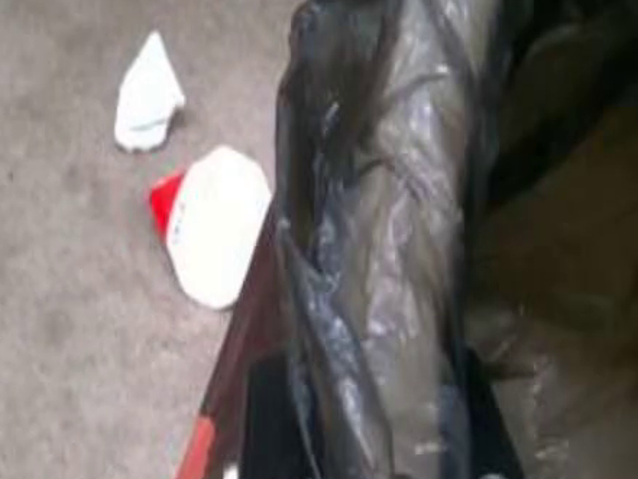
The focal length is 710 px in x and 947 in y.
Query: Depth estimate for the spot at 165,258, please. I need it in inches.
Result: Around 23.7 inches.
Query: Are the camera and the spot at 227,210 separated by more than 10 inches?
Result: Yes.
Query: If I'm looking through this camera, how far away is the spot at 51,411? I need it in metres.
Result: Depth: 0.483 metres.
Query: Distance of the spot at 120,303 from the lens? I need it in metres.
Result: Roughly 0.557 metres.
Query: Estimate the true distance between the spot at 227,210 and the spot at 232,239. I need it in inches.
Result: ~0.7 inches
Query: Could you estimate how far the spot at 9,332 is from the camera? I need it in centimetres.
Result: Somewhere near 51.2 centimetres.
